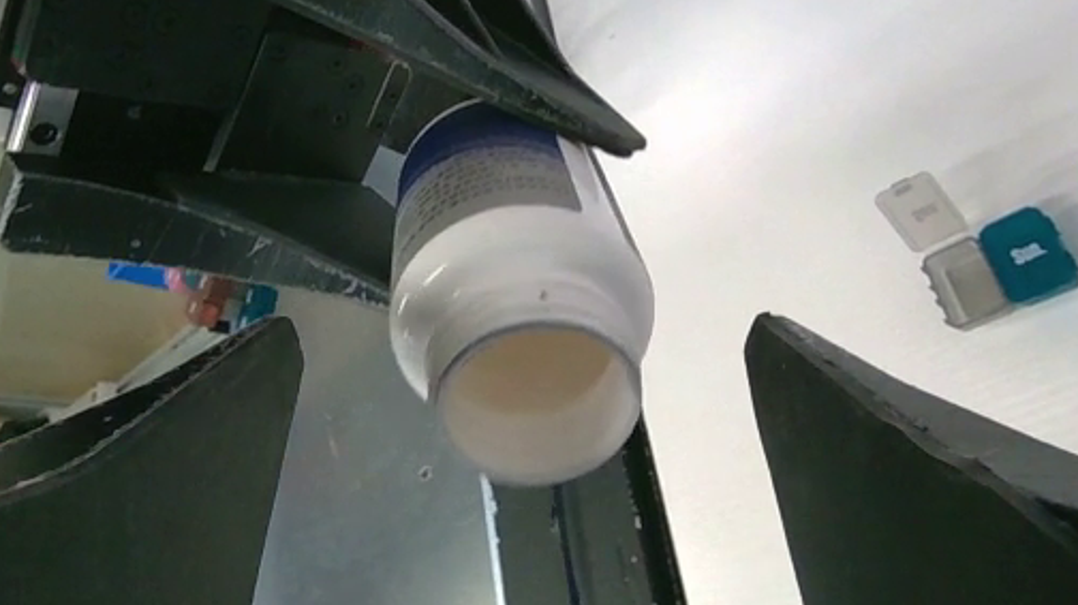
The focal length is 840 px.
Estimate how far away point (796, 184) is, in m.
0.486
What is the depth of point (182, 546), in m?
0.100
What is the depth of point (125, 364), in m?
1.210
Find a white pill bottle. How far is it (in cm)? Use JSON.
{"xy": [516, 281], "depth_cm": 14.0}
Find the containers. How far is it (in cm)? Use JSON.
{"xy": [997, 264], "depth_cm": 37.6}
